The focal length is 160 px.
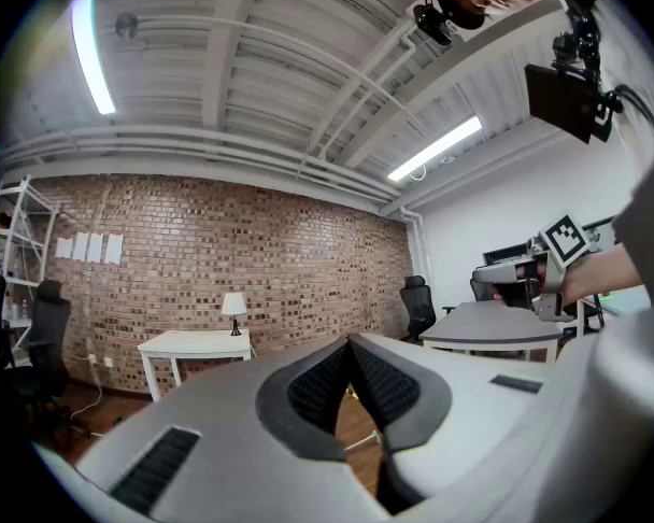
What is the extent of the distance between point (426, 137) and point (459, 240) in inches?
65.48

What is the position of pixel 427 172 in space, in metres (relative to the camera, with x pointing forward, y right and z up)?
(2.108, 1.608, 1.435)

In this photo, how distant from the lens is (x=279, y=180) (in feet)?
6.135

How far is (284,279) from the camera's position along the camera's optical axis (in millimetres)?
1734

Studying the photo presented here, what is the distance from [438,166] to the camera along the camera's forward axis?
6.401 ft

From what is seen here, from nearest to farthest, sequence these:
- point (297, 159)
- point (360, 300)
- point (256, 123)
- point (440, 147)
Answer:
point (440, 147)
point (256, 123)
point (297, 159)
point (360, 300)

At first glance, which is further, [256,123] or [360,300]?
[360,300]

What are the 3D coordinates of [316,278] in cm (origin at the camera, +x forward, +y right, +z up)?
(192.4, -12.3, -20.0)

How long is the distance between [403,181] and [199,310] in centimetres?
334.8

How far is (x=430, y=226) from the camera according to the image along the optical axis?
8.357 ft

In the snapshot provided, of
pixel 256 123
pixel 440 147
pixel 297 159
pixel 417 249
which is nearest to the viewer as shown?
pixel 440 147

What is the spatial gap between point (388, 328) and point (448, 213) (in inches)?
85.88

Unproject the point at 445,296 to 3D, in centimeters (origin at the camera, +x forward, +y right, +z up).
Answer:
(232.7, 201.8, -62.0)

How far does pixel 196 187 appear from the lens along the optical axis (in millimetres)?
1377

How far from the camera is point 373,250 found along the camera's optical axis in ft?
8.197

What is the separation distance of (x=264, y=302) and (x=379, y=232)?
6.805ft

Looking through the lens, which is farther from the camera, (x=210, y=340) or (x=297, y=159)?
(x=297, y=159)

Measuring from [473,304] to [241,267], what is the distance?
95.16 inches

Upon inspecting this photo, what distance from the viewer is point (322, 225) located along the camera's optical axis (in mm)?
2091

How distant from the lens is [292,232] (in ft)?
6.121

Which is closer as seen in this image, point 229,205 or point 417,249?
point 229,205

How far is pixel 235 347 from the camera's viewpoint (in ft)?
3.088

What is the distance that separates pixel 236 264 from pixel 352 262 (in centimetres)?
145.7
